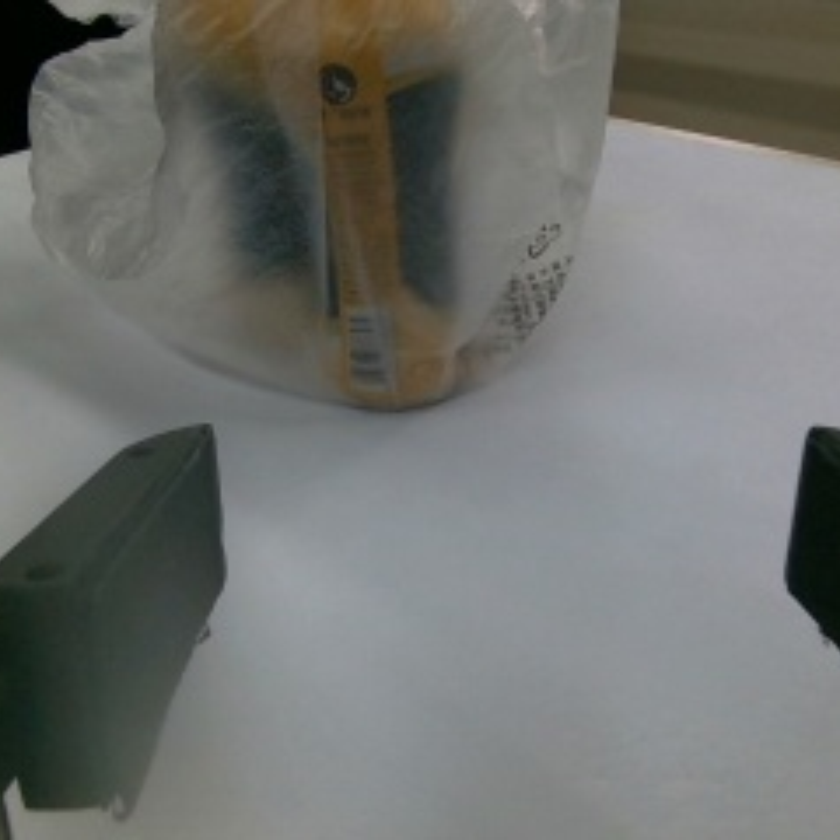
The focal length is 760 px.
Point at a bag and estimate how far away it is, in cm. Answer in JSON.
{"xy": [316, 159], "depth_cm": 22.3}
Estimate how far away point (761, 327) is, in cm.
31.0
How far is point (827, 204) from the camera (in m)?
0.399
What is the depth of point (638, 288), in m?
0.340
